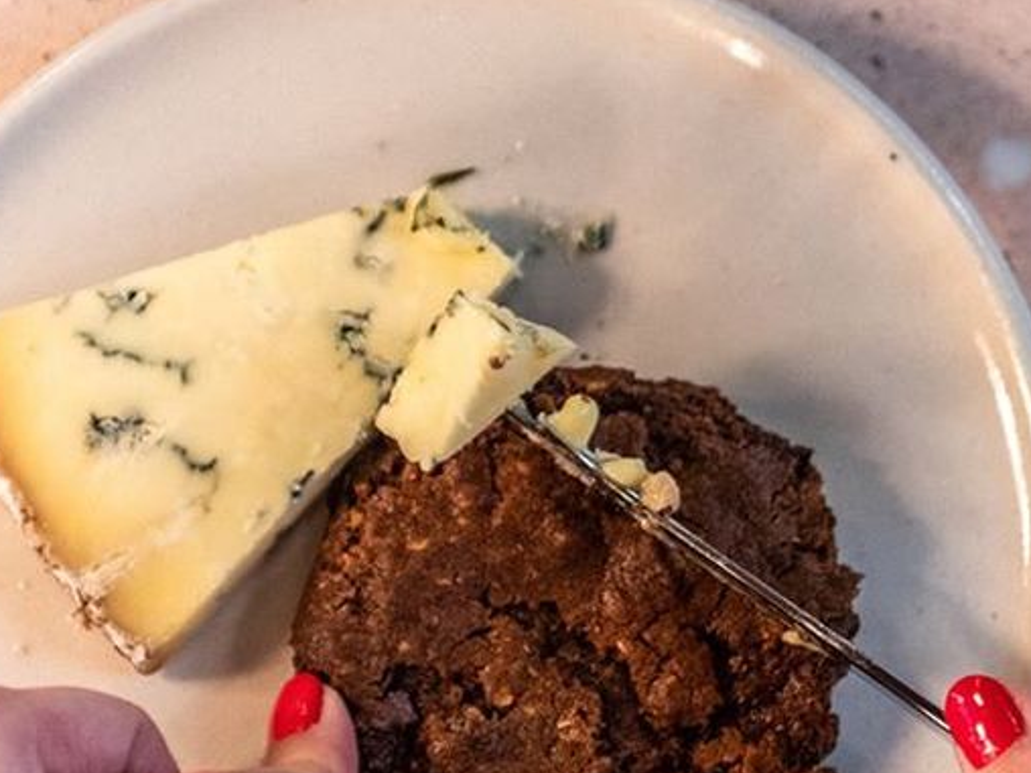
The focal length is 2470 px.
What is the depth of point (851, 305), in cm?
35.9
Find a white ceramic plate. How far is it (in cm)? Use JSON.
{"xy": [684, 287], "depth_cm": 36.1}
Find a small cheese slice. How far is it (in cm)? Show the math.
Pixel: (201, 402)
Edge pixels: (23, 524), (469, 224)
Size in pixels = sqrt((469 - 23)**2 + (524 - 224)**2) = 538 px
Actual size ~ 7.6 cm
Distance from the camera = focal length * actual size / size in pixels = 2470 * 7.6 / 538 = 34.9 cm
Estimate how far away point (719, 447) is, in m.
0.344
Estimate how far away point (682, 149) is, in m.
0.360
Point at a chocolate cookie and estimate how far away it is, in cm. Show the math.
Pixel: (577, 664)
Edge pixels: (362, 769), (829, 538)
Size in pixels = sqrt((829 - 362)**2 + (769 - 538)**2) = 521 px
Actual size ~ 7.2 cm
Distance from the camera = focal length * actual size / size in pixels = 2470 * 7.2 / 521 = 34.1 cm
